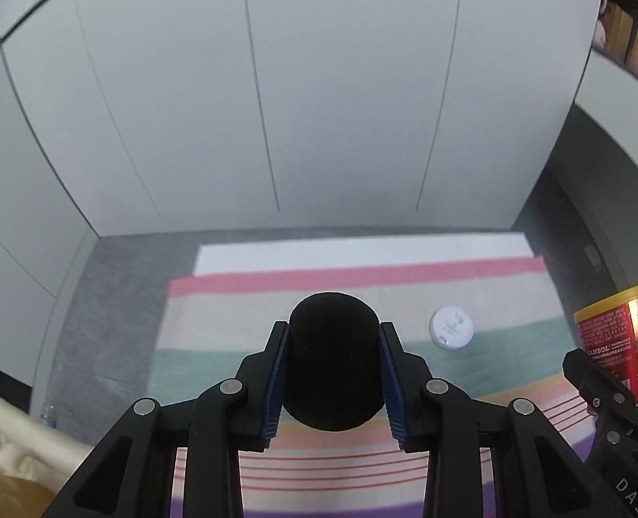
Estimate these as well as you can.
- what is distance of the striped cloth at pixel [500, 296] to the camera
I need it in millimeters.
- Its depth is about 368 mm.
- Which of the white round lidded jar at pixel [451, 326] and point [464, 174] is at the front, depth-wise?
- It looks like the white round lidded jar at pixel [451, 326] is nearer.
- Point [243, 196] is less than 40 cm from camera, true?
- no
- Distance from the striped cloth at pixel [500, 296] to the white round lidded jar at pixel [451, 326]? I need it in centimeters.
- Close to 10.9 cm.
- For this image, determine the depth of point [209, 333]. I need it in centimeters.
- Estimated at 35.6 cm.
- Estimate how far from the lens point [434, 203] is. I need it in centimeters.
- Approximately 93.9 cm.
